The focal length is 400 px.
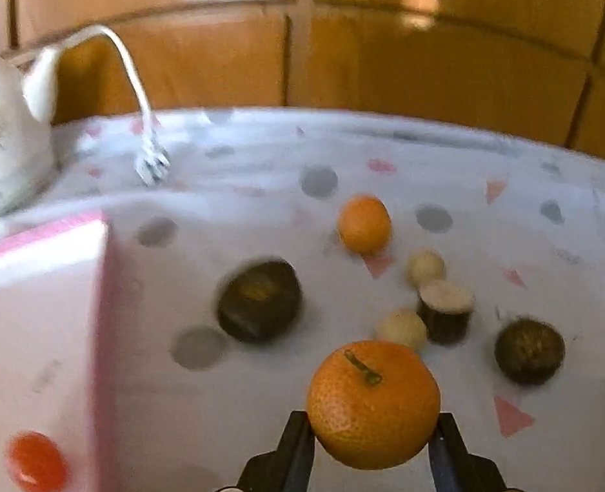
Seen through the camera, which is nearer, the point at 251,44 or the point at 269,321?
the point at 269,321

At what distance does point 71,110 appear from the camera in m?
0.44

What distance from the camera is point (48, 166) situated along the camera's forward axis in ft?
1.25

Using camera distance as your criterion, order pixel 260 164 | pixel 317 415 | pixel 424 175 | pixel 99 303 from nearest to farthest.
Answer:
pixel 317 415
pixel 99 303
pixel 424 175
pixel 260 164

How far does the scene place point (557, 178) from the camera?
1.349 ft

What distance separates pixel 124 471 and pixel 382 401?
124 millimetres

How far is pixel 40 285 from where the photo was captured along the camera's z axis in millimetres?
239

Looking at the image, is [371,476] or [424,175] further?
[424,175]

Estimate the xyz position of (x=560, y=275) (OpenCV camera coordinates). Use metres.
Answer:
(0.205, 0.017, 0.269)

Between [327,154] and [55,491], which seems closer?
[55,491]

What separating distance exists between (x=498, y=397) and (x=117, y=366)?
0.20 m

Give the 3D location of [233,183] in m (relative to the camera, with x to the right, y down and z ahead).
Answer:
(-0.058, -0.053, 0.329)

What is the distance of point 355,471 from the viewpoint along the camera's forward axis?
14.6cm

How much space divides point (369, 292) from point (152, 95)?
37.8cm

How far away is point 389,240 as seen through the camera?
0.29 m

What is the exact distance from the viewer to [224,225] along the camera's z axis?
0.29 m

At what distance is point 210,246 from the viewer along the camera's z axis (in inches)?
10.69

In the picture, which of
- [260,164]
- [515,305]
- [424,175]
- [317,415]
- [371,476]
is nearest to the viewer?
[317,415]

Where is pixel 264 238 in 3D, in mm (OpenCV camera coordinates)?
(-27, -6, 282)

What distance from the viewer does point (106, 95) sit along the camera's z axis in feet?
1.44

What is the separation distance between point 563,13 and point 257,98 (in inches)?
15.75

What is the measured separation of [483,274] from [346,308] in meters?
0.11

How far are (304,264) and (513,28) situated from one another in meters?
0.40
